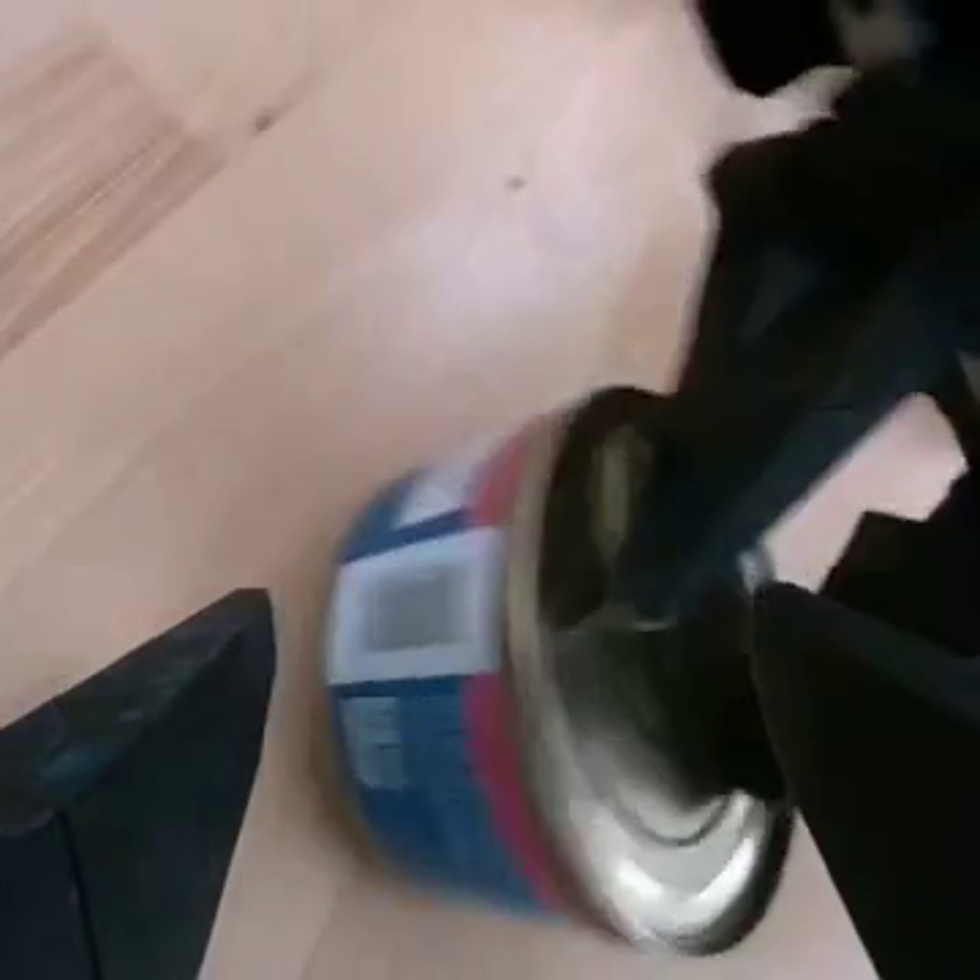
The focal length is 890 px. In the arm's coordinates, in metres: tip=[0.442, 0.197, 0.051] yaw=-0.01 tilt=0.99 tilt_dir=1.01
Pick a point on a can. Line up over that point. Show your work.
Can: pixel (458, 668)
Going straight down, the gripper lands at: (293, 702)
Gap right in the image: about 0.009 m
Gap up in the image: about 0.001 m
Image right, in the arm's axes = (cos(yaw), sin(yaw)) = (cos(-0.01), sin(-0.01)) = (1.000, -0.010)
Image up, in the arm's axes = (-sin(yaw), cos(yaw)) = (0.010, 1.000)
Move = gap right * image right + gap up * image up = 0.009 * (1.000, -0.010) + 0.001 * (0.010, 1.000) = (0.009, 0.001) m
Goal = tip + move = (0.442, 0.197) + (0.009, 0.001) = (0.451, 0.198) m
Distance to move = sqrt(0.009^2 + 0.001^2) = 0.009 m
Lined up before moving (within 0.02 m)? 0.009 < 0.02, so yes
